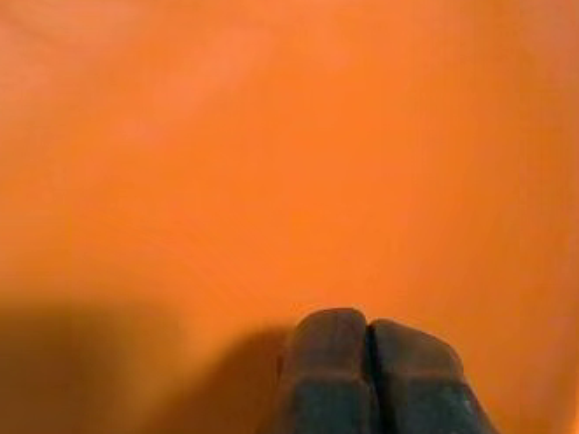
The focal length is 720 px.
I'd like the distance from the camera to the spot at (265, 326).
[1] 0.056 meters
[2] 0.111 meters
[2]
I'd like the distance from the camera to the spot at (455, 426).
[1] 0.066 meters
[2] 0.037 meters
[1]
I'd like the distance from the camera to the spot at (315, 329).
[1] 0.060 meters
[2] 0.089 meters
[2]
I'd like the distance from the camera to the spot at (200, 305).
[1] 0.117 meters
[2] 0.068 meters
[1]
